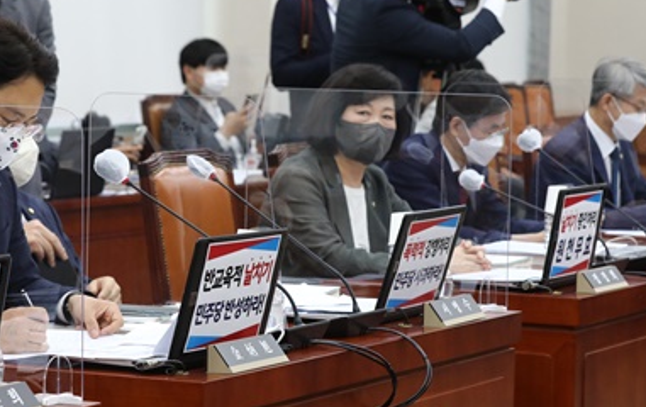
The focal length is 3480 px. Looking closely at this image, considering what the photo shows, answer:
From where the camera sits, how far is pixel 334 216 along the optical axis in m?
5.95

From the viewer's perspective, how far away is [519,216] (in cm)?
672

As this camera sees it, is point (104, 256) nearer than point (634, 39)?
Yes

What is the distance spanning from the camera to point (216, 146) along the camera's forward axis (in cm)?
601

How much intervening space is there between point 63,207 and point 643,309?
203cm

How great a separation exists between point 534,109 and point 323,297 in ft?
10.7

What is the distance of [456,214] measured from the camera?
19.4 feet

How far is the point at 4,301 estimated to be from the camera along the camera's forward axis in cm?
396

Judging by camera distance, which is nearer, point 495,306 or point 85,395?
point 85,395

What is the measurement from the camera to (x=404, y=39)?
27.5 ft

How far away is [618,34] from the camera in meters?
22.1

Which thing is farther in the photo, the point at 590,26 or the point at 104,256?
the point at 590,26

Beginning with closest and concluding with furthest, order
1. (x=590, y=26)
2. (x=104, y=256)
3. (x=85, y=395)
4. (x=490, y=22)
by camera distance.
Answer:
(x=85, y=395)
(x=104, y=256)
(x=490, y=22)
(x=590, y=26)

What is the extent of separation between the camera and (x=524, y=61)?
21202mm

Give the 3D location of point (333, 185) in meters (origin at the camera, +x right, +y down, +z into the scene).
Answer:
(0.02, -0.03, 6.02)

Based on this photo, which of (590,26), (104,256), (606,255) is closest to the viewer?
(104,256)

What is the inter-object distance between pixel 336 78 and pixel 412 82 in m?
2.10

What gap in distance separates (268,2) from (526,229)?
8.47m

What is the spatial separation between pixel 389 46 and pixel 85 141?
3.71 metres

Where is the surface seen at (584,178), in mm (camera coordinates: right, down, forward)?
(583, -55, 7776)

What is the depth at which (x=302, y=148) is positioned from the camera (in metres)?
6.02

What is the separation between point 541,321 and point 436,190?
1.72 ft

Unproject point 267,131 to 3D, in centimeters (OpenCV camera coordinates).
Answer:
(-10, -12, 597)
